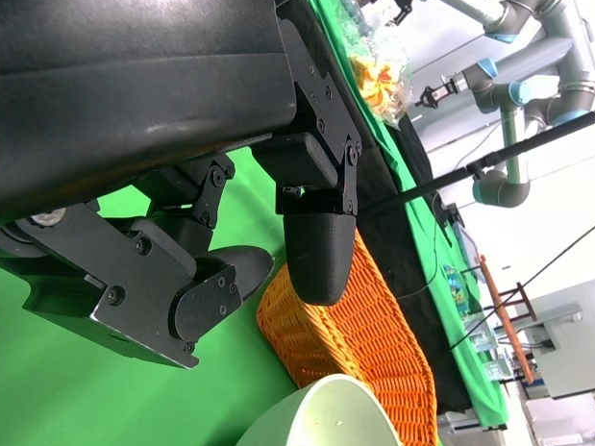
[request] Report the depth value at the surface at (424,41). A rough figure will do.
[reply] 176 cm.
[request] In terms of depth, which comes first from the camera: the surface at (136,387) or the surface at (490,50)?
[reply] The surface at (136,387).
[request] Tell me the distance from the viewpoint to the surface at (509,24). A rough figure will do.
[reply] 139 cm.
[request] Give an estimate of the distance between the surface at (550,120) and the surface at (136,387). A rough figure will do.
[reply] 177 cm.
